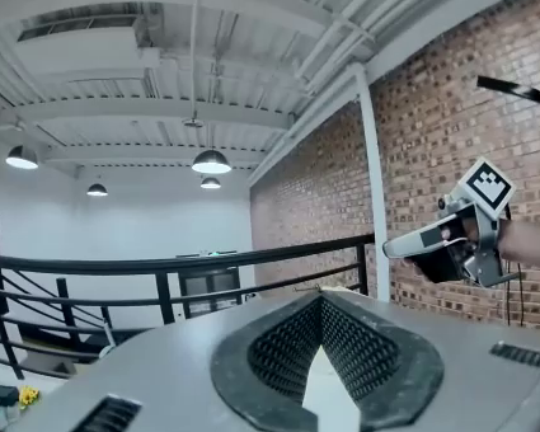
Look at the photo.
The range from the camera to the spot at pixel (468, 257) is 16.0 centimetres.
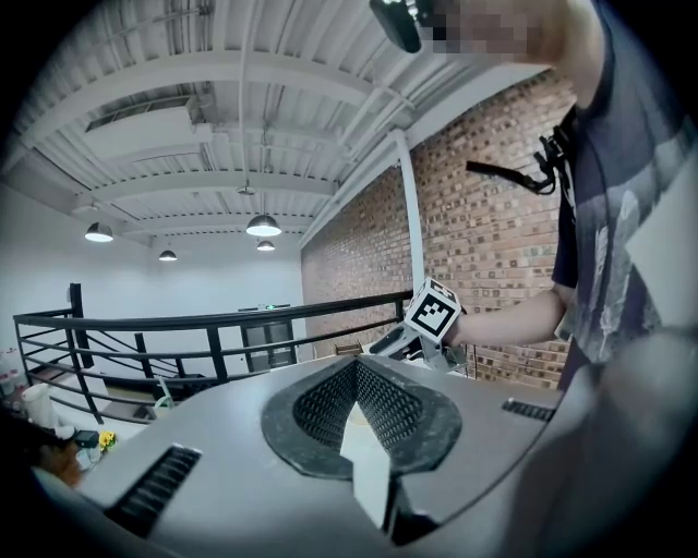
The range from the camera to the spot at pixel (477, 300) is 98.8 centimetres.
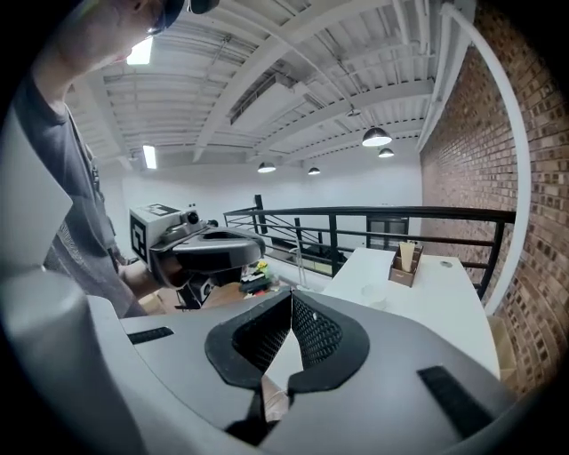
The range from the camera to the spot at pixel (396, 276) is 43.1 centimetres.
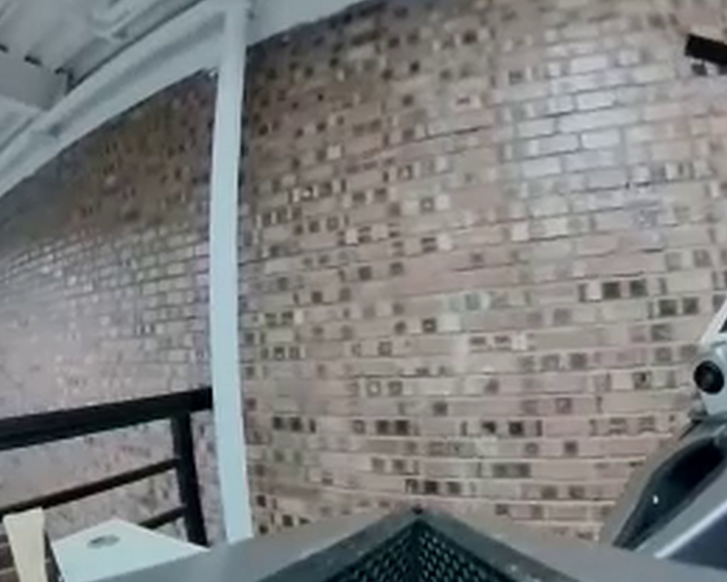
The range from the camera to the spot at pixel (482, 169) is 119.3 centimetres.
